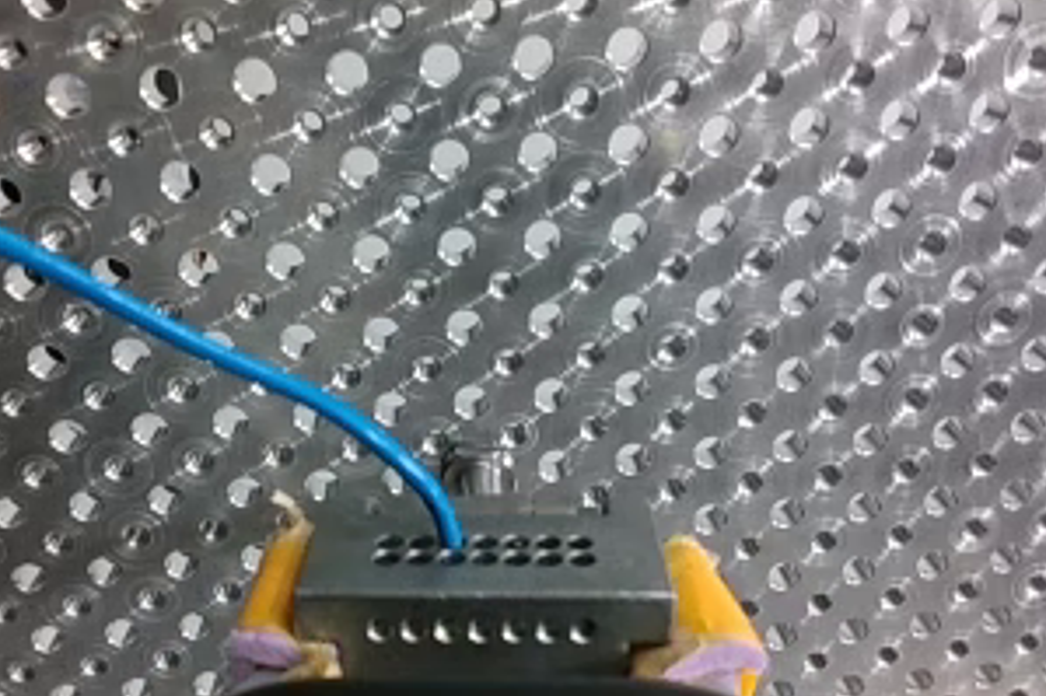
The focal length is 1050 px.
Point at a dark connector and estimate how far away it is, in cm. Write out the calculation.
Location: (481, 582)
Edge pixels: (298, 578), (671, 608)
Size in pixels = sqrt((671 - 298)^2 + (608 - 578)^2) = 374 px
True size ≈ 4.7 cm
Depth = focal length * true size / size in pixels = 1050 * 4.7 / 374 = 13.2 cm
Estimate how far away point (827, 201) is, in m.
0.241
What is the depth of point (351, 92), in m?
0.228
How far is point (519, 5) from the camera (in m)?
0.221
